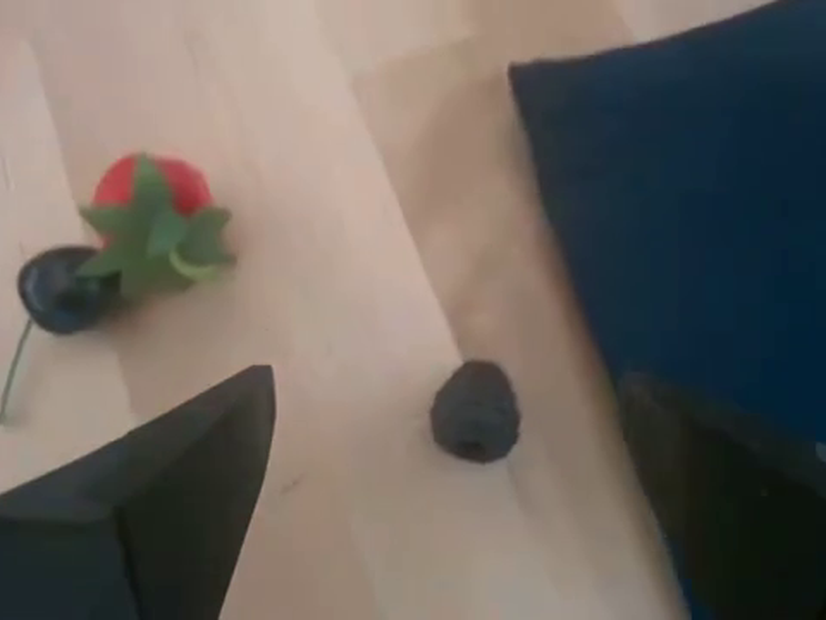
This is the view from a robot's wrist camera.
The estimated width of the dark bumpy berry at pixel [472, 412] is 1 in.
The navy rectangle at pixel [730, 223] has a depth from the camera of 6 in.
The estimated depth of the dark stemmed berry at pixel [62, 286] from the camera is 6 in.
